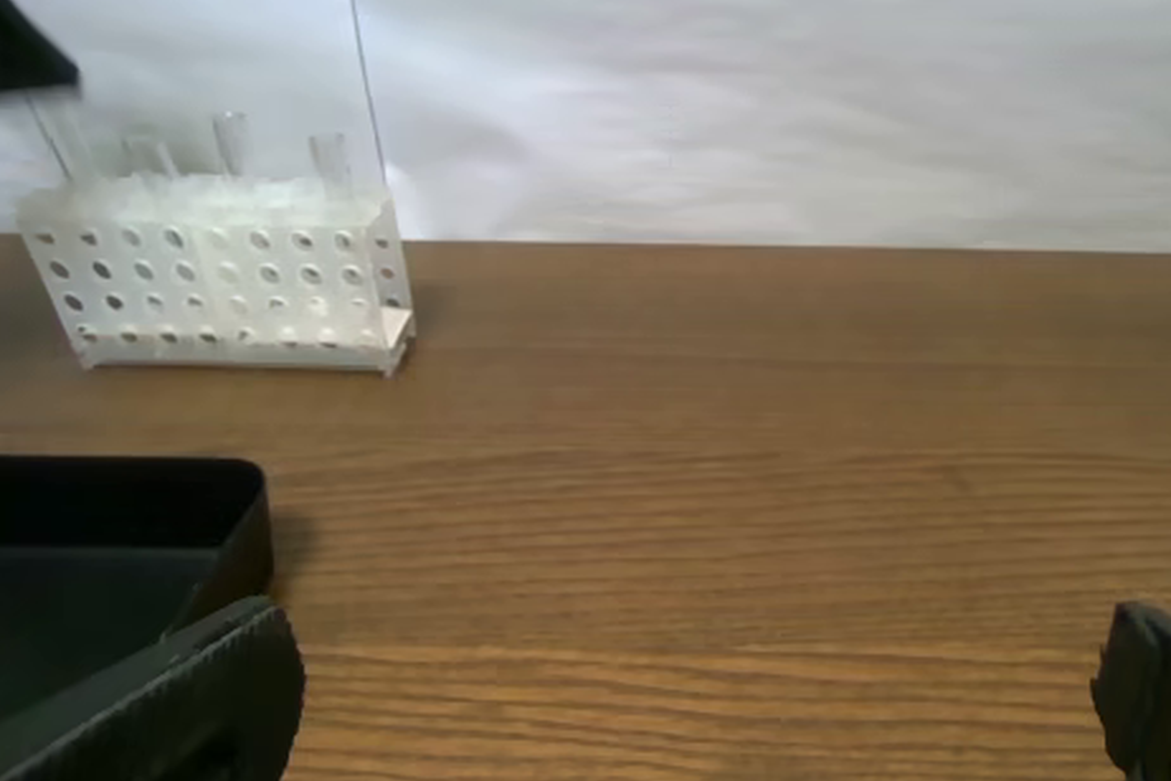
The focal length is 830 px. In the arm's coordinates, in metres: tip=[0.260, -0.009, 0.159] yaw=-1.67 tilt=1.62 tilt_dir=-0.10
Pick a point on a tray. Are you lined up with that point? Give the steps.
Tray: at (69, 566)
Going straight down, the gripper lands: below the picture
Error right in the picture ≈ -0.261 m
Error up in the picture ≈ 0.159 m
Picture right, in the arm's axes = (cos(yaw), sin(yaw)) = (cos(-1.67), sin(-1.67)) = (-0.099, -0.995)
Picture up, in the arm's axes = (-sin(yaw), cos(yaw)) = (0.995, -0.099)
Move = error right × picture right + error up × picture up = -0.261 × (-0.099, -0.995) + 0.159 × (0.995, -0.099) = (0.184, 0.244) m
Goal = tip + move = (0.260, -0.009) + (0.184, 0.244) = (0.444, 0.235) m
Distance to move = √(0.184² + 0.244²) = 0.306 m
Lined up (within 0.02 m)? 0.306 ≥ 0.02, so no
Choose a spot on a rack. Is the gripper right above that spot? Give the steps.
Rack: at (219, 277)
Going straight down, the gripper lands: below the picture
Error right in the picture ≈ -0.275 m
Error up in the picture ≈ 0.320 m
Picture right, in the arm's axes = (cos(yaw), sin(yaw)) = (cos(-1.67), sin(-1.67)) = (-0.099, -0.995)
Picture up, in the arm's axes = (-sin(yaw), cos(yaw)) = (0.995, -0.099)
Move = error right × picture right + error up × picture up = -0.275 × (-0.099, -0.995) + 0.320 × (0.995, -0.099) = (0.346, 0.242) m
Goal = tip + move = (0.260, -0.009) + (0.346, 0.242) = (0.606, 0.233) m
Distance to move = √(0.346² + 0.242²) = 0.422 m
Lined up (within 0.02 m)? 0.422 ≥ 0.02, so no
